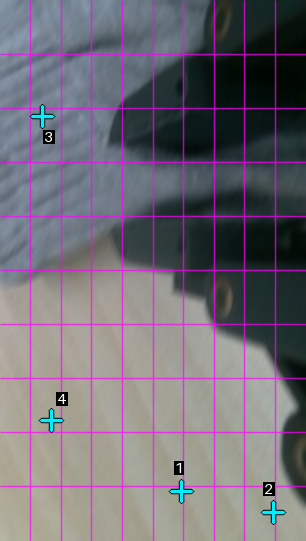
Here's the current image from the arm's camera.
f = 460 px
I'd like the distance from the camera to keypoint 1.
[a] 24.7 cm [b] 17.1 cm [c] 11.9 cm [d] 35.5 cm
[c]
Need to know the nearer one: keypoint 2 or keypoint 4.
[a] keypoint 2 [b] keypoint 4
[a]
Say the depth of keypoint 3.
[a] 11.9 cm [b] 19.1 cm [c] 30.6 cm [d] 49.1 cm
[a]
